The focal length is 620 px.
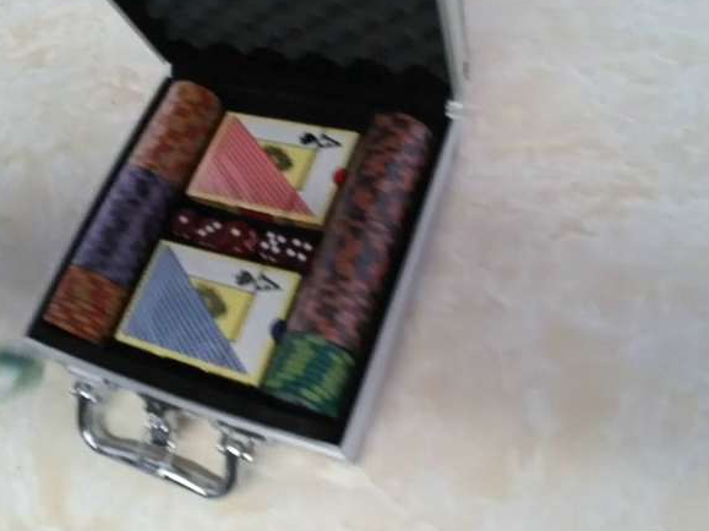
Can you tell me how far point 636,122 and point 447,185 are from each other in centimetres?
13.0

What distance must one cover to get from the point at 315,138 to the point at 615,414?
22.9 centimetres

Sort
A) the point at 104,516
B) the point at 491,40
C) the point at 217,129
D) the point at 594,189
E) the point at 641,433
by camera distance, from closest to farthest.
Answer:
the point at 641,433 → the point at 104,516 → the point at 594,189 → the point at 217,129 → the point at 491,40

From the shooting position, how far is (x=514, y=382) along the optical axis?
0.315 m

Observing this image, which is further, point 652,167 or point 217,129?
point 217,129

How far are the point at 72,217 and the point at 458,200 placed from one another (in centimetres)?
25.9

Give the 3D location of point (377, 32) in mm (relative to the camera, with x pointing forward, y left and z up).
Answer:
(324, -12, 126)

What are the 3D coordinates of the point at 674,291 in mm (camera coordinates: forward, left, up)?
(321, -176, -15)

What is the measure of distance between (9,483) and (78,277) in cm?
13.2

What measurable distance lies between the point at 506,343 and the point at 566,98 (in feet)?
0.567

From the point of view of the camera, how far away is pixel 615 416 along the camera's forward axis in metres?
0.299

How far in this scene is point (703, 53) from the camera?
1.275 feet

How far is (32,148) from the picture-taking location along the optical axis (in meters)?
0.445

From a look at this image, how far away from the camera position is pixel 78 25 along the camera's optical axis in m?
0.504

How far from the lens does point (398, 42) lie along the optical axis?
1.074 ft

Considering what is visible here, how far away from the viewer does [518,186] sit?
0.365 m

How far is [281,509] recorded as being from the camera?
0.999 ft

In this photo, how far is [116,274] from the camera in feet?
1.114

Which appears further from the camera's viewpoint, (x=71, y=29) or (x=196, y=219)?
(x=71, y=29)

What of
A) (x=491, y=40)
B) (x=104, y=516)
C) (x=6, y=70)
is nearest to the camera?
(x=104, y=516)

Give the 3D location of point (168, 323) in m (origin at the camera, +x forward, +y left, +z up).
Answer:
(0.332, 0.101, -0.032)

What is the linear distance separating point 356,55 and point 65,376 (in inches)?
10.20

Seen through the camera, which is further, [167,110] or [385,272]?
[167,110]
